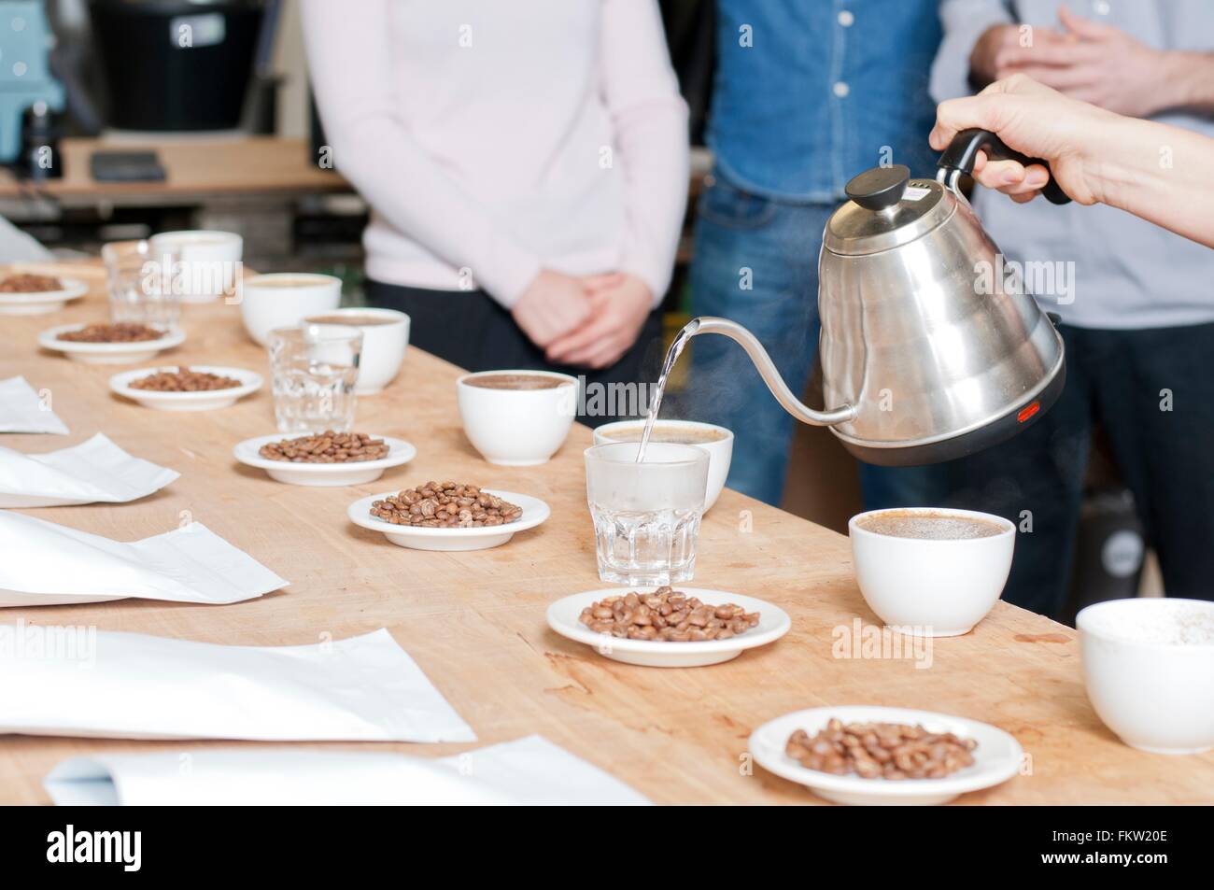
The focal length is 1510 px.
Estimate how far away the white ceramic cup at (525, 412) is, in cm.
150.2
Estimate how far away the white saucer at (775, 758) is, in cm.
79.8
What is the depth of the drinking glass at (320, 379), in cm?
160.3
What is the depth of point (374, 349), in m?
1.822
